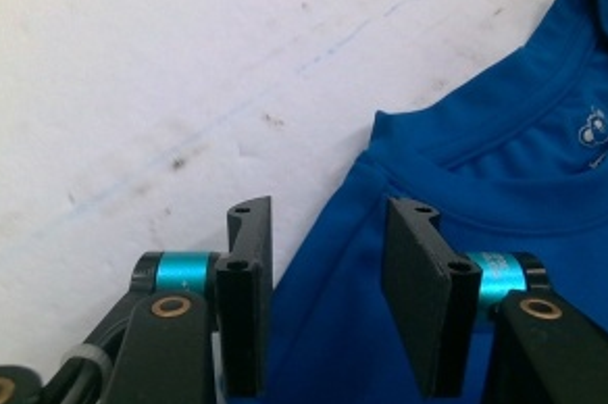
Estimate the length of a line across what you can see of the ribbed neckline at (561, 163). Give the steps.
True size ≈ 6.3 cm
Opposite edges: (495, 65), (601, 223)
Size in the image = sqrt((601 - 495)^2 + (223 - 65)^2) = 190 px
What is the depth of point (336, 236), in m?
0.114
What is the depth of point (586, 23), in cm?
17.4
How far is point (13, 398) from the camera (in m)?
0.055
